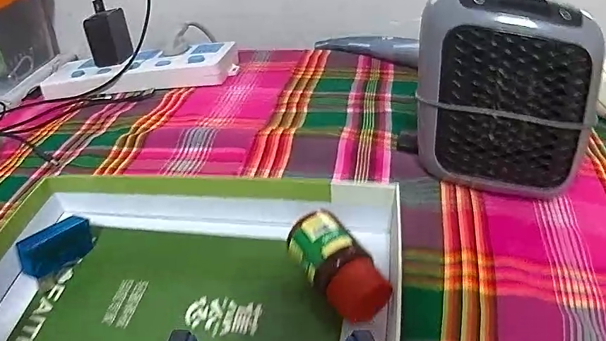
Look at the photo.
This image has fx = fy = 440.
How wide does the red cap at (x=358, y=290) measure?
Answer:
26 millimeters
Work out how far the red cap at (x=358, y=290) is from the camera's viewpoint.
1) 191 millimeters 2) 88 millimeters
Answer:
1)
